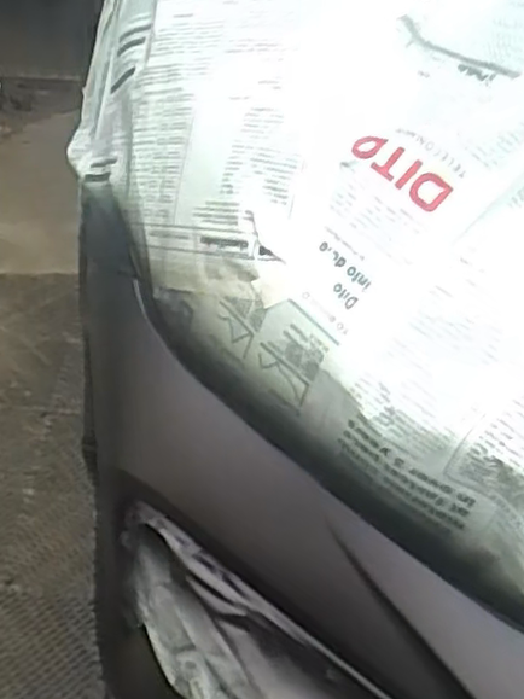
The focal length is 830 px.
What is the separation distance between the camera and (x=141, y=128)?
0.588 metres

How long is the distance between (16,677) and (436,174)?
121.6 cm

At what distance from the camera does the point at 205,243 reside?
51.6 centimetres

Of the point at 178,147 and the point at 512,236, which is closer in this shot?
the point at 512,236

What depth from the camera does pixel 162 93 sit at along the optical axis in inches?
22.64

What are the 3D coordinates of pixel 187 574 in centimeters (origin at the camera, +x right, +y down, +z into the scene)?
(-5.2, 15.8, 58.1)

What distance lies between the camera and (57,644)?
139.3cm

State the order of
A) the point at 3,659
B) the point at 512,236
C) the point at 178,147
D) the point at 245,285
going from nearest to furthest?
the point at 512,236 < the point at 245,285 < the point at 178,147 < the point at 3,659

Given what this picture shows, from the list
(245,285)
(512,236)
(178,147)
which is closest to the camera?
(512,236)

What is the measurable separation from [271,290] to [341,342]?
55 millimetres

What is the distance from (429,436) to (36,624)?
3.815ft

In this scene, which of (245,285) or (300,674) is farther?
(300,674)

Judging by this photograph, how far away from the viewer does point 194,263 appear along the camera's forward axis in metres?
0.527

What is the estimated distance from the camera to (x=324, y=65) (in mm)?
501

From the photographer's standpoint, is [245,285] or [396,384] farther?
[245,285]

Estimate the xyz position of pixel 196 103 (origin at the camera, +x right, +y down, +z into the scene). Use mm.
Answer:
(-44, -163, 546)

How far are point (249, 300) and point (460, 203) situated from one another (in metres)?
0.134

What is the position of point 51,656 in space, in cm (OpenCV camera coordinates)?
(-35.4, 51.4, 138.2)

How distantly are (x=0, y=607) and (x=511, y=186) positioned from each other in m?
1.264

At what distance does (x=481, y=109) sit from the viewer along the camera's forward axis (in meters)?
0.457

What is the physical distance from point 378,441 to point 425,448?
0.092ft

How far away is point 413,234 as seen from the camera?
46.1 centimetres

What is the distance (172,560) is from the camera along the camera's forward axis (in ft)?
1.943
